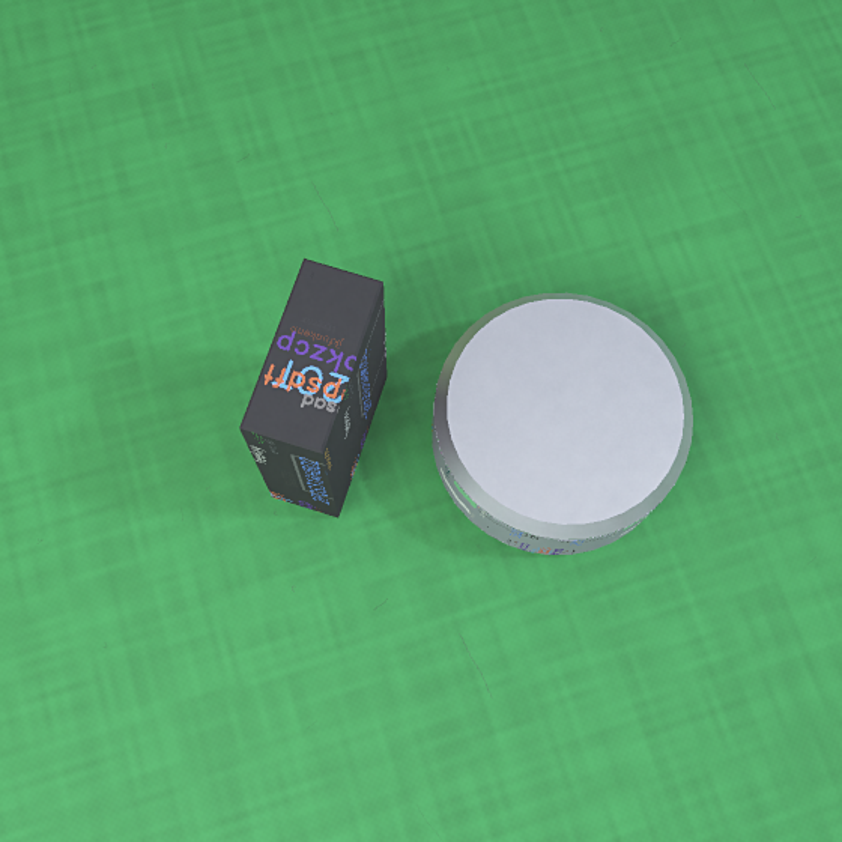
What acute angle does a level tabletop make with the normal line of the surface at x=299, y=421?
90 degrees.

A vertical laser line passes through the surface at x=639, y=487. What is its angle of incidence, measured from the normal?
0 degrees.

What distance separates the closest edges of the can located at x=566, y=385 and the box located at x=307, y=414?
0.8 inches.

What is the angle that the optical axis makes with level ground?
73 degrees.

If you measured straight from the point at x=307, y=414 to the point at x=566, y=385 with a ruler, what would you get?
3.8 inches.

